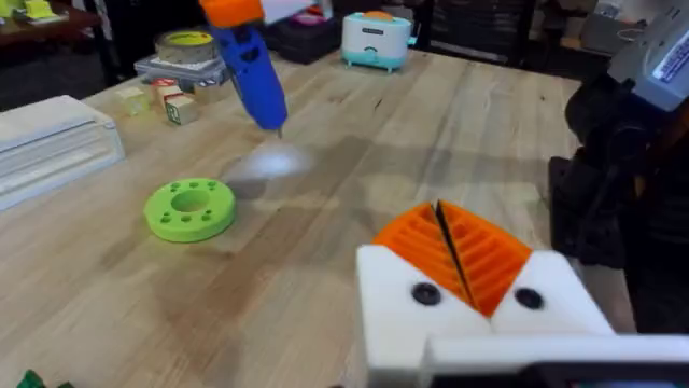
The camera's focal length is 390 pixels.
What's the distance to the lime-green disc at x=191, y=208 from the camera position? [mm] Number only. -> 421
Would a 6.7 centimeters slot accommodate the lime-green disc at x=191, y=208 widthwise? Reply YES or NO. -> NO
